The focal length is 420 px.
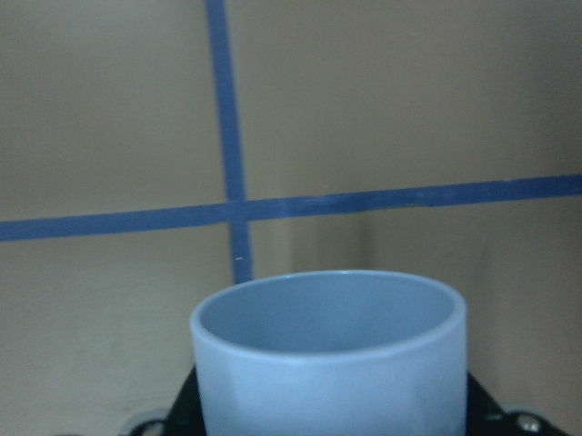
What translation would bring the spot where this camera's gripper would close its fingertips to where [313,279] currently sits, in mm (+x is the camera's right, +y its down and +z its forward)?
(-4, -33, 9)

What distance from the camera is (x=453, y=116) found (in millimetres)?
203

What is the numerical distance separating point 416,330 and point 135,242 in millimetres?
136

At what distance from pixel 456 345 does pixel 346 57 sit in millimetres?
142

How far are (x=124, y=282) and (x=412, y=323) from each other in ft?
0.448

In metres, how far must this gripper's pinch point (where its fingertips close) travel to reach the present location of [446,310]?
0.052

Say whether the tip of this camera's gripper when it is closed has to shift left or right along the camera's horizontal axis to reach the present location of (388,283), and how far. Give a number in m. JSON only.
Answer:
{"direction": "right", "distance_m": 0.026}

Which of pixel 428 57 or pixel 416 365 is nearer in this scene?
pixel 416 365

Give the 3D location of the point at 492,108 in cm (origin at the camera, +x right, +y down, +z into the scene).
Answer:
(9.6, -5.3, 20.2)

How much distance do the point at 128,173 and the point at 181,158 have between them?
0.089ft

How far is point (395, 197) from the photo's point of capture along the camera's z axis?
0.203 metres

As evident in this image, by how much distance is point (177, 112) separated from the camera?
0.679ft

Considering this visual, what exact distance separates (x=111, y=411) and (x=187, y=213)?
0.104 meters

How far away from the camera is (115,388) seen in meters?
0.207

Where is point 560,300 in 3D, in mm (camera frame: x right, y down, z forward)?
(127, 39, 201)

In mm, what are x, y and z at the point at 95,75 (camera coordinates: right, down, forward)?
(-97, -70, 208)

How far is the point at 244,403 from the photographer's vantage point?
10.5 centimetres

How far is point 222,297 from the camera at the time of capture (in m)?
0.175

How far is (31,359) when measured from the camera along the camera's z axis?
0.682ft

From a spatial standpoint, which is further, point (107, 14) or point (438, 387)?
point (107, 14)

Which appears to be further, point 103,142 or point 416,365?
point 103,142

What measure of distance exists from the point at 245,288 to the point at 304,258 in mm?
45

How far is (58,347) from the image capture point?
0.208 metres

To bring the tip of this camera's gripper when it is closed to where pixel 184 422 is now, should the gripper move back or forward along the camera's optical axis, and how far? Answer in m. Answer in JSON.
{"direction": "back", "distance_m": 0.049}

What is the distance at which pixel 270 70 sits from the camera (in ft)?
0.675
